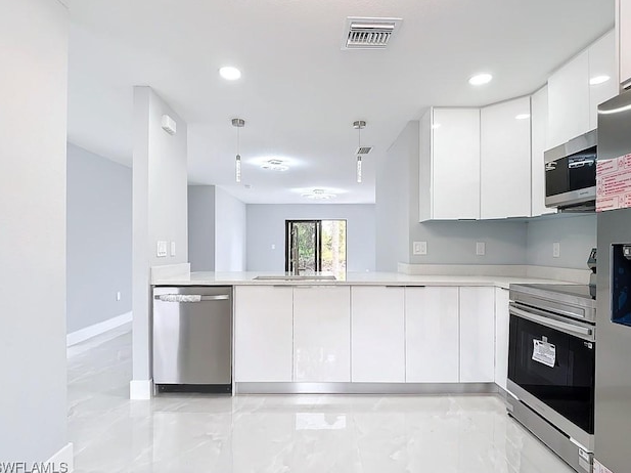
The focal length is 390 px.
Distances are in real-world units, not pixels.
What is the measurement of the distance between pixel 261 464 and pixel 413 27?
2479 mm

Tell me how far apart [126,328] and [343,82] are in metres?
4.69

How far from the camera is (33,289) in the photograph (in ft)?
5.72

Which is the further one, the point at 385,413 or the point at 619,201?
the point at 385,413

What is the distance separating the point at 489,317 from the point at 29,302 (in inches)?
114

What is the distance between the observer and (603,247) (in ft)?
4.96

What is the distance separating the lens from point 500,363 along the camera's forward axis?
9.43ft

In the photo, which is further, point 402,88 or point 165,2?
point 402,88

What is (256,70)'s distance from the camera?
2656 mm

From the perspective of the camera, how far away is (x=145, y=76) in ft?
9.09

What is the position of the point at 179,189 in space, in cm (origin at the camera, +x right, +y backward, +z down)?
(-129, -369, -44)

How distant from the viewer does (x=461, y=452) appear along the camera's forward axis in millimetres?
2168

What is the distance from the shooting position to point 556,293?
2114 millimetres

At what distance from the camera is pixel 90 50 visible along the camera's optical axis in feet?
7.90

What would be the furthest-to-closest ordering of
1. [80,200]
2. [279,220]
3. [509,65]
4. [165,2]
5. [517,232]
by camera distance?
[279,220] > [80,200] > [517,232] > [509,65] > [165,2]

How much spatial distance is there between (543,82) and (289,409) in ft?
9.73

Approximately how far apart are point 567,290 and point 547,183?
72 centimetres

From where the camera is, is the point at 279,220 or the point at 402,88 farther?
the point at 279,220

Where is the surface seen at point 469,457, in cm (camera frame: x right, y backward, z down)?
(84, -211, 119)

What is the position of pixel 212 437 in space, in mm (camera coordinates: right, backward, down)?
(-619, -2342, 1205)

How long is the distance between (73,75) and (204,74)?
3.07ft

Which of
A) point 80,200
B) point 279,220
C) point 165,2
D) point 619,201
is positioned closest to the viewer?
point 619,201

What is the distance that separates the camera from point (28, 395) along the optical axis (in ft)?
5.56
